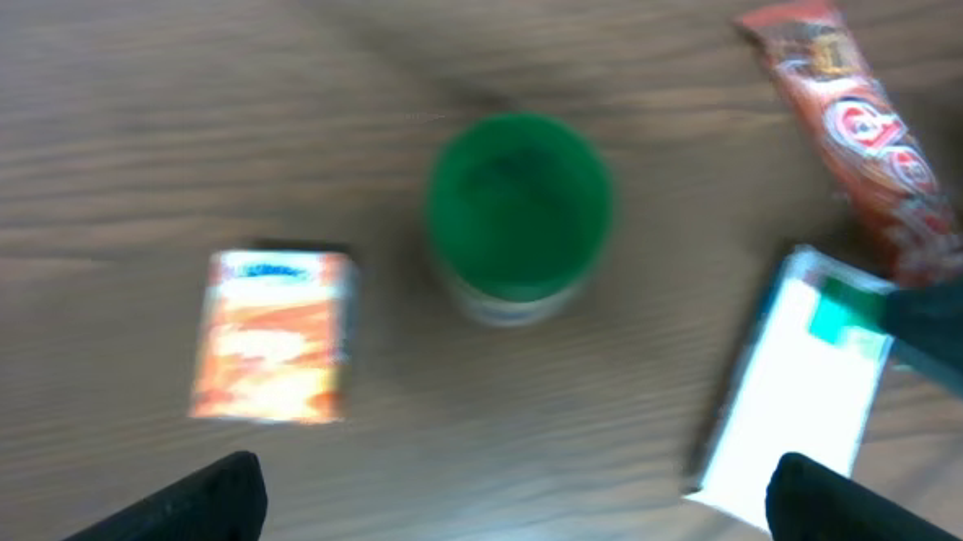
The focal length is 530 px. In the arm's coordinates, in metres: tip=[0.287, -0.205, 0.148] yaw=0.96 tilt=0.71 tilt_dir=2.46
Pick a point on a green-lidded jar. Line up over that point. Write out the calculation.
Green-lidded jar: at (520, 189)
Spot straight below the gripper: (489, 449)
Gap right in the image ≈ 0.007 m
Gap up in the image ≈ 0.091 m
Image right, in the arm's axes = (cos(yaw), sin(yaw)) = (cos(0.96), sin(0.96)) = (0.574, 0.819)
Image up, in the arm's axes = (-sin(yaw), cos(yaw)) = (-0.819, 0.574)
Move = gap right * image right + gap up * image up = 0.007 * (0.574, 0.819) + 0.091 * (-0.819, 0.574) = (-0.071, 0.058) m
Goal = tip + move = (0.287, -0.205) + (-0.071, 0.058) = (0.216, -0.147) m
Distance to move = sqrt((-0.071)^2 + 0.058^2) = 0.092 m
Lined up before the move (within 0.02 m)? 0.092 >= 0.02, so no
